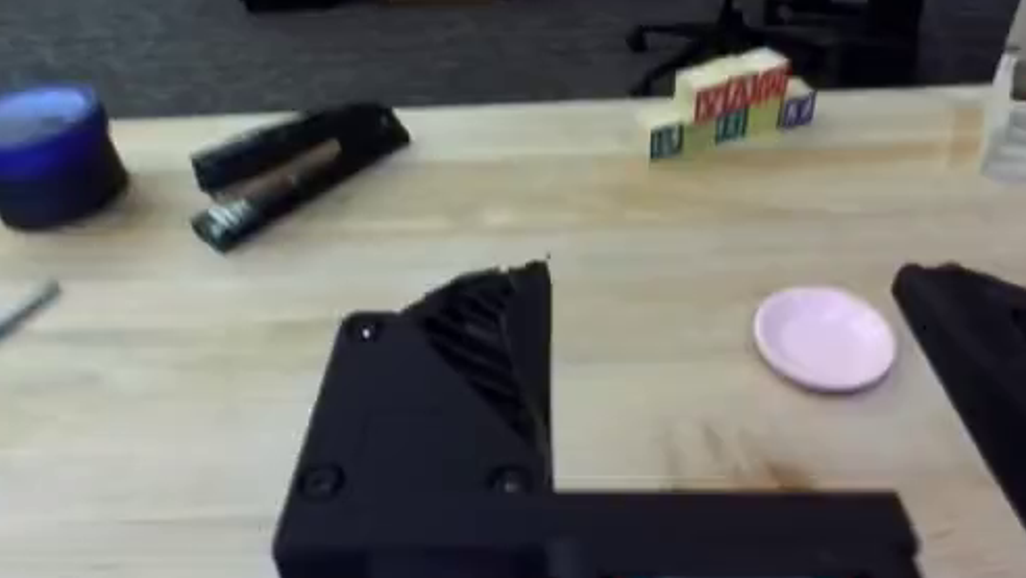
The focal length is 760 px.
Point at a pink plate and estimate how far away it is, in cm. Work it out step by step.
Location: (824, 343)
Edges: (753, 340), (895, 340)
Span in the image = 895 - 753 = 142 px
Physical span: about 8.2 cm
Depth = focal length * physical span / span in the image = 760 * 8.2 / 142 = 43.9 cm
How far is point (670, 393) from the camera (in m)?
0.432
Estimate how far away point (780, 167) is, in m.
0.603
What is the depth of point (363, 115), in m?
0.614
